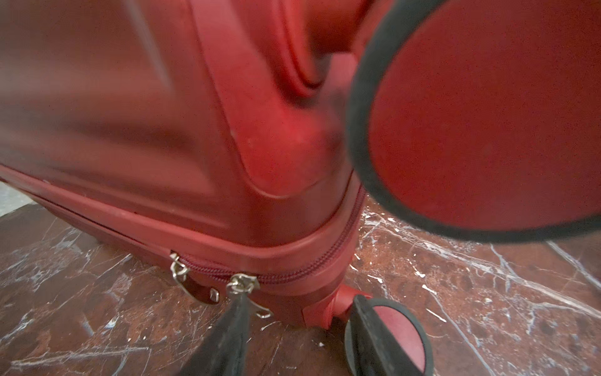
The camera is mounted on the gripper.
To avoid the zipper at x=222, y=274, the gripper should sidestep right.
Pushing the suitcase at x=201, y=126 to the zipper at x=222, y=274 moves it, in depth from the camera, farther
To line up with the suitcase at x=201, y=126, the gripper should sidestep left.
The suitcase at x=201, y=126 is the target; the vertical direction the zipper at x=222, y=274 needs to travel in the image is up.
